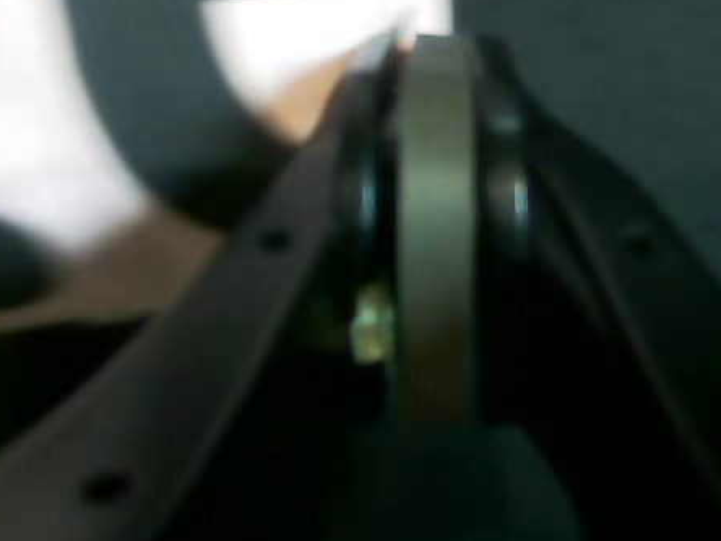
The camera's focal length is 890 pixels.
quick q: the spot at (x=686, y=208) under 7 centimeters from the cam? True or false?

false

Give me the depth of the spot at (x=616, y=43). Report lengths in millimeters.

131 millimeters

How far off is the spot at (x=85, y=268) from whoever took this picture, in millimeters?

125 millimeters

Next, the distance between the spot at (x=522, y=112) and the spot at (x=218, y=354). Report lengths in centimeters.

4.6 centimeters

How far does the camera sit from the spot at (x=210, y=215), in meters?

0.126 meters

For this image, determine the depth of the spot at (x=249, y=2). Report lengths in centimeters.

12.0 centimeters

